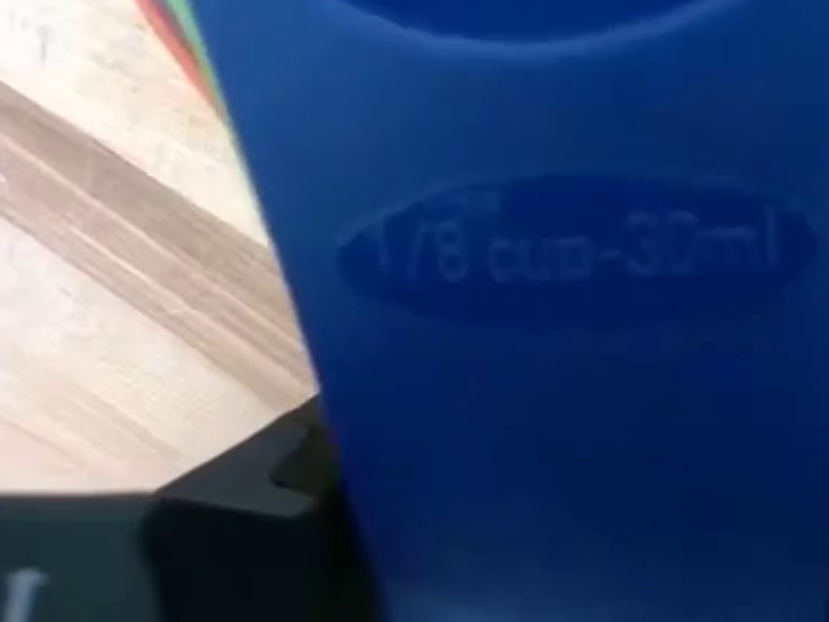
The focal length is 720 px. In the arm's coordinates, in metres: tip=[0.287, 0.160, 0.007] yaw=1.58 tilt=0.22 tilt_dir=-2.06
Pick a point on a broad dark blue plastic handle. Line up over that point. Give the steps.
Broad dark blue plastic handle: pixel (580, 186)
Spot straight below the gripper: (576, 348)
Gap right in the picture ≈ 0.004 m
Gap up in the picture ≈ 0.035 m
Picture right, in the arm's axes = (cos(yaw), sin(yaw)) = (cos(1.58), sin(1.58)) = (-0.009, 1.000)
Picture up, in the arm's axes = (-sin(yaw), cos(yaw)) = (-1.000, -0.009)
Move = gap right · picture right + gap up · picture up = 0.004 · (-0.009, 1.000) + 0.035 · (-1.000, -0.009) = (-0.035, 0.004) m
Goal = tip + move = (0.287, 0.160) + (-0.035, 0.004) = (0.252, 0.164) m
Length of the move = √((-0.035)² + 0.004²) = 0.035 m
Lined up before moving (within 0.02 m)? 0.035 ≥ 0.02, so no
